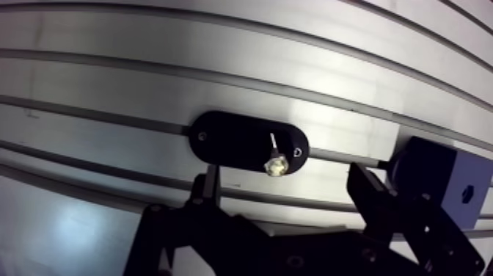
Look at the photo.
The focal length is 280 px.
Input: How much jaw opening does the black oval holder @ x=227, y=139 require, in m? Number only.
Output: 0.043
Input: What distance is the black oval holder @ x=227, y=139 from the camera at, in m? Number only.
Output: 0.230
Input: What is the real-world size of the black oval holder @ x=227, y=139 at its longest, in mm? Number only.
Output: 108
